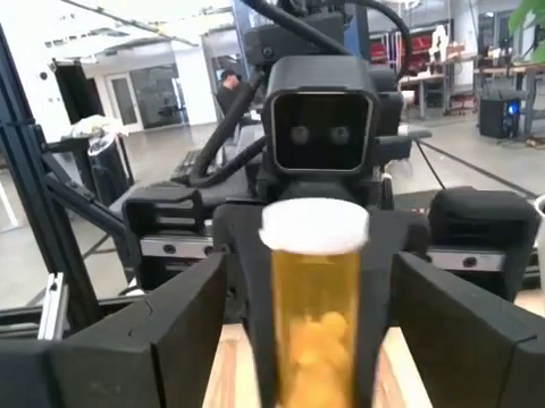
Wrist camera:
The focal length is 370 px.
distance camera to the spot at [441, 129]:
508.8 centimetres
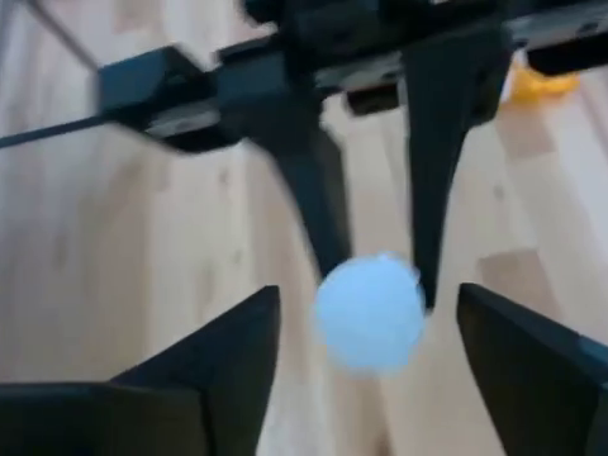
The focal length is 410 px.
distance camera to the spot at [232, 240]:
34.5 centimetres
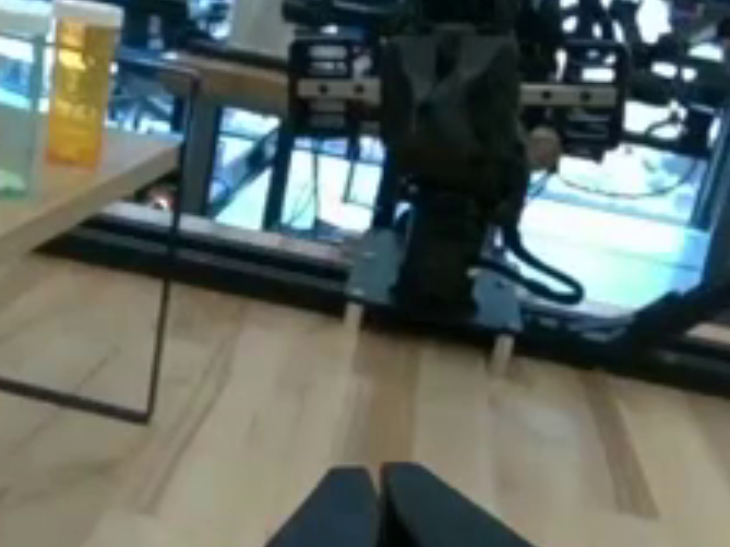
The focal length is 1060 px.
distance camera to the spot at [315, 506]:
9.4 centimetres
